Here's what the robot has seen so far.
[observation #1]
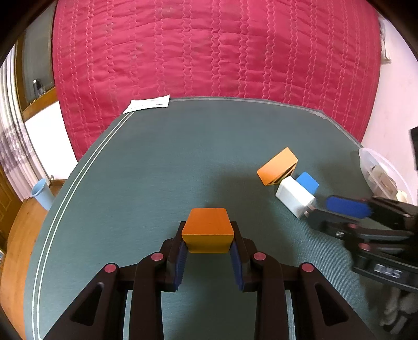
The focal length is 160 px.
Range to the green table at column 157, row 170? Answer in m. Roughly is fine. 0.23 meters
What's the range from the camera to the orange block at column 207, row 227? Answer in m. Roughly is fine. 0.10 meters
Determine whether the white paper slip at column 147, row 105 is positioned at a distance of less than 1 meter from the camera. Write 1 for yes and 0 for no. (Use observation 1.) 1
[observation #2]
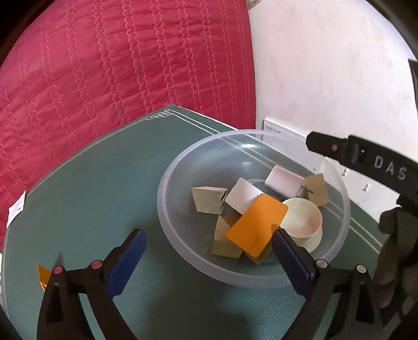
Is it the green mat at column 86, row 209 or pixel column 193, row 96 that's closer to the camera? the green mat at column 86, row 209
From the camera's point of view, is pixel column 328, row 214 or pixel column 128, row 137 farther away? pixel column 128, row 137
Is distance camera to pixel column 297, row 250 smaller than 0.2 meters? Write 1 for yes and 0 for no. 1
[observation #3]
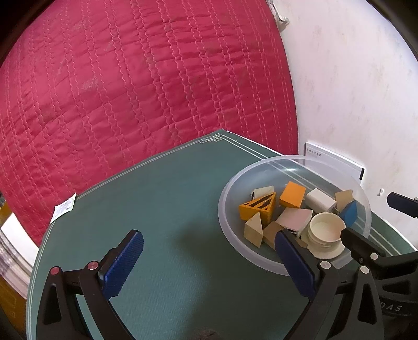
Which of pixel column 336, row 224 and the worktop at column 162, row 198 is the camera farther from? the worktop at column 162, row 198
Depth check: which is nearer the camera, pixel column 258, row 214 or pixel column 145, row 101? pixel column 258, row 214
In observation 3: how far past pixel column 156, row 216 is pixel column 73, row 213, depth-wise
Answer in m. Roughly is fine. 0.09 meters
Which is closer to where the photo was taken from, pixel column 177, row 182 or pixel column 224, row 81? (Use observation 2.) pixel column 177, row 182
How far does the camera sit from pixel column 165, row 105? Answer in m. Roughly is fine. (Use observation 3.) 0.52 meters
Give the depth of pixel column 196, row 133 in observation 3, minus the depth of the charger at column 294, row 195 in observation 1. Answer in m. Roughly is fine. 0.45 meters
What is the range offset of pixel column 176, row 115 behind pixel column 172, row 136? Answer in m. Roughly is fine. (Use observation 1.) 0.08 meters
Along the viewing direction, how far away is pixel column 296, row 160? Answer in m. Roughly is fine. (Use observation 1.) 0.19 meters
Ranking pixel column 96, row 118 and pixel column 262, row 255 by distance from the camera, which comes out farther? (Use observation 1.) pixel column 96, row 118
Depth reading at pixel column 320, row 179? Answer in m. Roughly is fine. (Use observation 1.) 0.22 meters
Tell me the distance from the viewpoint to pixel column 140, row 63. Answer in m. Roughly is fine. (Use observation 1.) 0.42 meters
